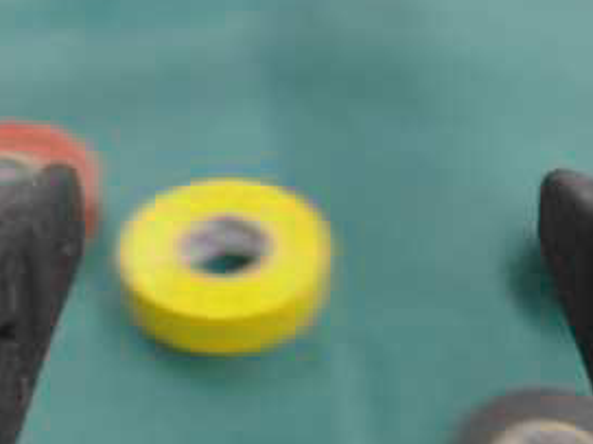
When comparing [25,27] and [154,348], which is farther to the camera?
[25,27]

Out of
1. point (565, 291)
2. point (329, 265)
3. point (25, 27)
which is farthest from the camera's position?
point (25, 27)

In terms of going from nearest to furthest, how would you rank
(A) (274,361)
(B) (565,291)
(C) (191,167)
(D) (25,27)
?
(B) (565,291)
(A) (274,361)
(C) (191,167)
(D) (25,27)

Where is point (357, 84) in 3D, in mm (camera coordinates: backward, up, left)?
(-627, 62, -28)

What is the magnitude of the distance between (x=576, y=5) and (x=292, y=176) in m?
0.19

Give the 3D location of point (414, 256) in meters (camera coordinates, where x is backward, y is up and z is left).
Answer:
(-0.545, -0.014, -0.046)

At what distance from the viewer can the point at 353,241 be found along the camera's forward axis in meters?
0.55

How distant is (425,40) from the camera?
65.3 cm

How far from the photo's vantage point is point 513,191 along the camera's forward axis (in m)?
0.57

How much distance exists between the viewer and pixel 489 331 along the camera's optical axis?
1.691 feet

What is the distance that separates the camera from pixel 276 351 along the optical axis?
507 millimetres

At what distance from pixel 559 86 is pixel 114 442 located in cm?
27.3

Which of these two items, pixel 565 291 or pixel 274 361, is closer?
pixel 565 291

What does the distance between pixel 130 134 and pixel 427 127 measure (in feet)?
0.42

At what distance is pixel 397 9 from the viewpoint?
2.203 feet

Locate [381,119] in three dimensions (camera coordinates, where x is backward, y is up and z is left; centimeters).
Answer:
(-60.9, 4.5, -3.7)

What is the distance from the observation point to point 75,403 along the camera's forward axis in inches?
19.16

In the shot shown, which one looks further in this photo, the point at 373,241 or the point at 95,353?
the point at 373,241

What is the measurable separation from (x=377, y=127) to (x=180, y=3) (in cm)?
13.0

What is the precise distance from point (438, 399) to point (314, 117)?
166 millimetres

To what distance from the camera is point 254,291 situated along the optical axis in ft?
1.64

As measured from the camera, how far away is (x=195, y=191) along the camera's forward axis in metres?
0.54

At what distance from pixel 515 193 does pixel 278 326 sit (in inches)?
5.11
